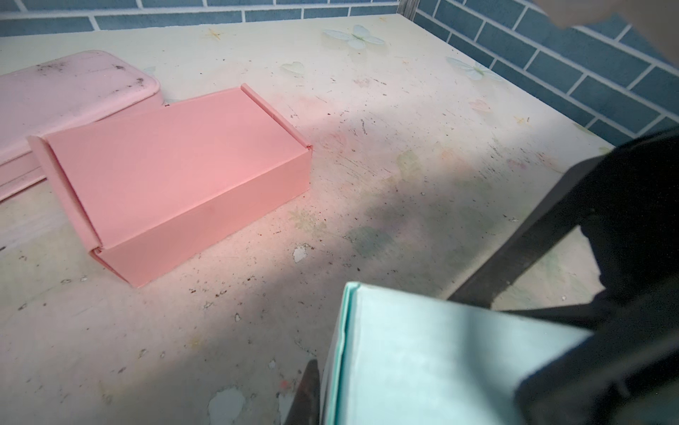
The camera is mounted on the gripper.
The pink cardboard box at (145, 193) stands 1.7 in high.
